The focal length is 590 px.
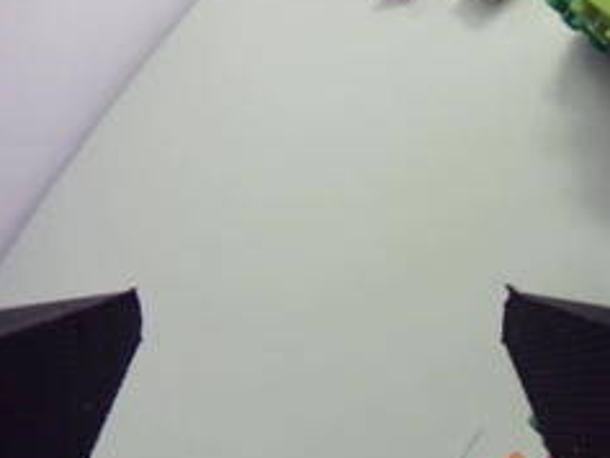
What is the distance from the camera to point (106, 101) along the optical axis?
625 mm

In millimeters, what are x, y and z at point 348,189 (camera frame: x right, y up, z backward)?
(20, 18, -266)

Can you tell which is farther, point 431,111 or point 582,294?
point 431,111

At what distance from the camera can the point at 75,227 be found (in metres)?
0.48

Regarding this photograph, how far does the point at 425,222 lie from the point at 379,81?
0.337 feet

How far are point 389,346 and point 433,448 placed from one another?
1.73 inches

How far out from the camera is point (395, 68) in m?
0.29

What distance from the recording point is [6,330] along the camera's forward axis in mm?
69

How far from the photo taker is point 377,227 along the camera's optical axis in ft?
0.79

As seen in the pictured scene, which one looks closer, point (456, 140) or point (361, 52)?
point (456, 140)

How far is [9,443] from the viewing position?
0.07 meters

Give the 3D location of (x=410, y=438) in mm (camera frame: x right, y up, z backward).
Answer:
(33, -69, -180)

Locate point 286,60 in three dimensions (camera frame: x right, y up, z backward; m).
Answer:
(-0.012, 0.112, -0.380)

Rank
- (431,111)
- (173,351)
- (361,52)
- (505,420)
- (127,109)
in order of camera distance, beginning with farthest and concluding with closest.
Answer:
(127,109) → (361,52) → (173,351) → (431,111) → (505,420)

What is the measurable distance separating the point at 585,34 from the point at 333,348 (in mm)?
161

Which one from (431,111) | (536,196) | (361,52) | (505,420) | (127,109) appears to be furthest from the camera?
(127,109)

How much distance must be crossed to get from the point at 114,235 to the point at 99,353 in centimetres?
34.0

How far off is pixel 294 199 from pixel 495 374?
0.485 feet

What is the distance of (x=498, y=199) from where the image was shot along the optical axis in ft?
0.68

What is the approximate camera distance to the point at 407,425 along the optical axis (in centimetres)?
18.3

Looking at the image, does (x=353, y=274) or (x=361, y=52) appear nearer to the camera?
(x=353, y=274)

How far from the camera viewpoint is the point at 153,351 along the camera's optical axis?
304 millimetres

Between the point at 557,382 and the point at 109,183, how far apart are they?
0.45 meters
